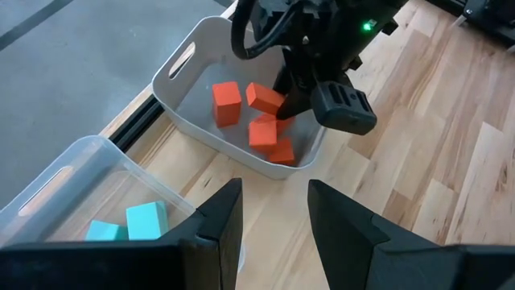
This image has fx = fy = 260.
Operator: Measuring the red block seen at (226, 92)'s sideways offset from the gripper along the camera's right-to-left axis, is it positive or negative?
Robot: positive
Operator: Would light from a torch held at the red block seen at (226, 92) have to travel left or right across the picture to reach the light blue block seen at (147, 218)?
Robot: left
